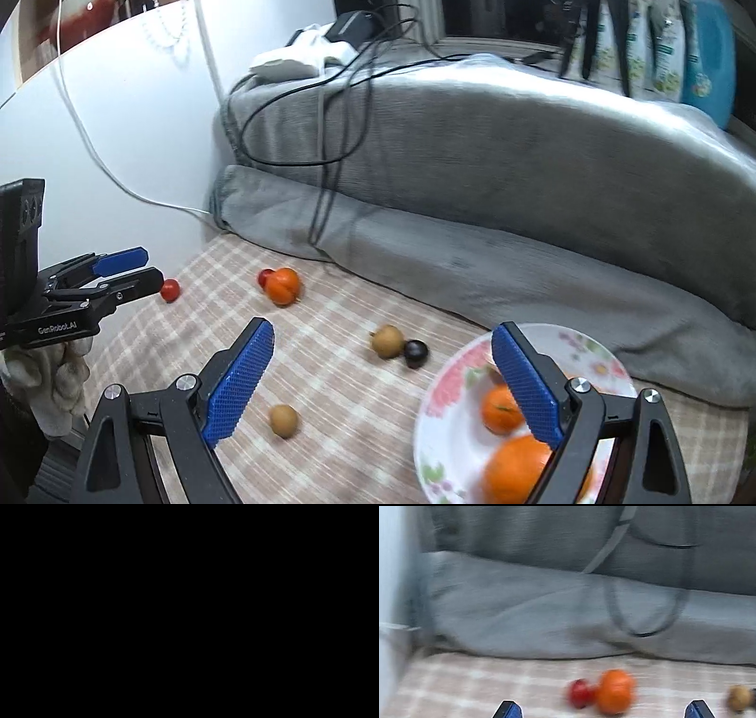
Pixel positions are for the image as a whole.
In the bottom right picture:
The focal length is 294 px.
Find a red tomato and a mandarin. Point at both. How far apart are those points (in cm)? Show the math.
Red tomato: pixel (579, 692), depth ≈ 26.0 cm
Mandarin: pixel (616, 692), depth ≈ 25.2 cm
Difference in the image plane ≈ 3.2 cm
Depth difference = 26.0 − 25.2 = 0.8 cm
Total distance = √(difference in the image plane² + depth difference²) = √(3.2² + 0.8²) = 3.3 cm
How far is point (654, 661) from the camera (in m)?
0.325
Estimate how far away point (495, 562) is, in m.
0.306
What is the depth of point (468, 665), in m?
0.286
